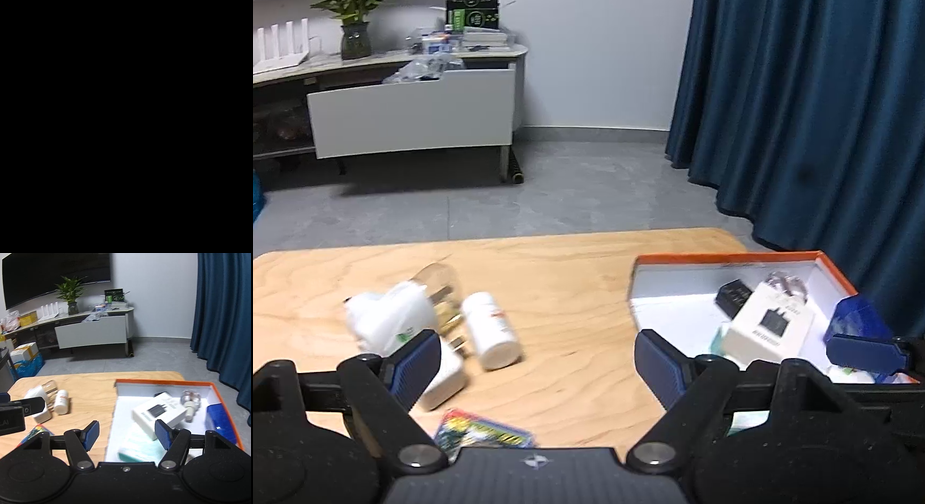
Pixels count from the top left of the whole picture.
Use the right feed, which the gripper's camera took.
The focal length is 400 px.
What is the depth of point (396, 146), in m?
1.085
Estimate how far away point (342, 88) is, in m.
1.037
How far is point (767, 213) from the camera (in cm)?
110.9
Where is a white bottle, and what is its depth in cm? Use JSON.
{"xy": [490, 332], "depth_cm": 27.8}
